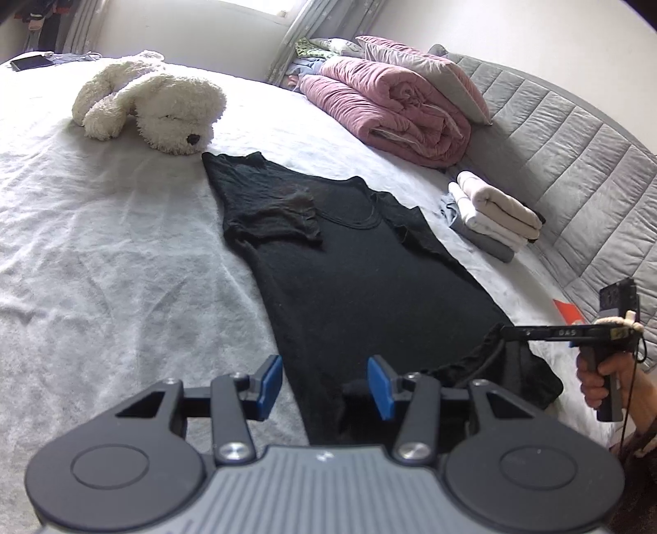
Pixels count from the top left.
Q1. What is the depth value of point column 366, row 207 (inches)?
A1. It's about 18.0 inches away.

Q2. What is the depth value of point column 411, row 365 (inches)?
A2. It's about 9.4 inches away.

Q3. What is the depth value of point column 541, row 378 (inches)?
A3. It's about 12.3 inches away.

